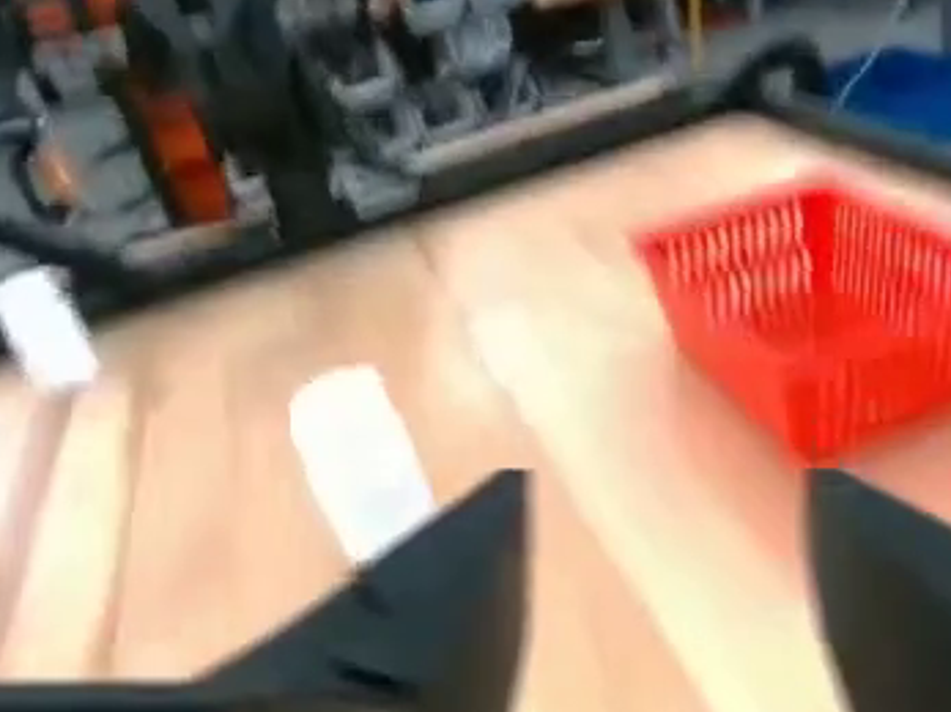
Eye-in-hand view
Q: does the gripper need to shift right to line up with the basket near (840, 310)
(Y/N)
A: Y.
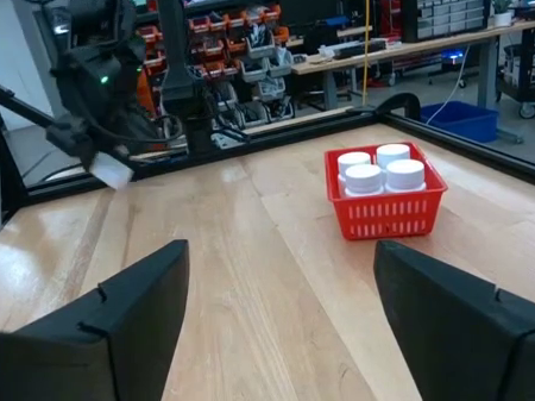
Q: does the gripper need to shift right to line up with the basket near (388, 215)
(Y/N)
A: Y.
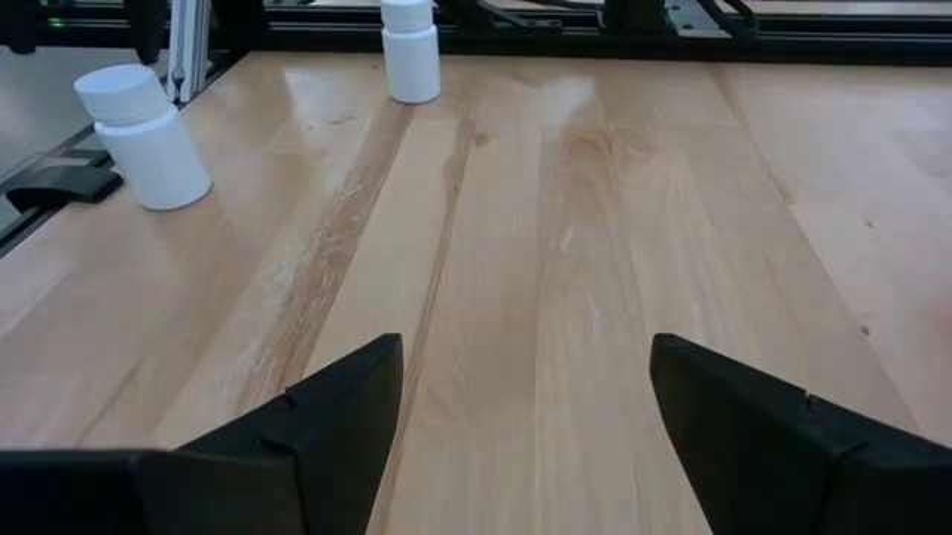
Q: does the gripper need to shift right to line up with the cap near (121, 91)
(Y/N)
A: N.
